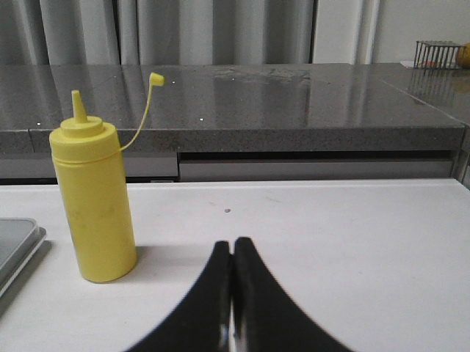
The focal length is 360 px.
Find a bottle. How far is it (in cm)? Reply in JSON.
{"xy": [85, 147], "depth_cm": 32.8}
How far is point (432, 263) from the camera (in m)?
0.42
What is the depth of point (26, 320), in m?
0.35
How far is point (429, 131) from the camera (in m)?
0.57
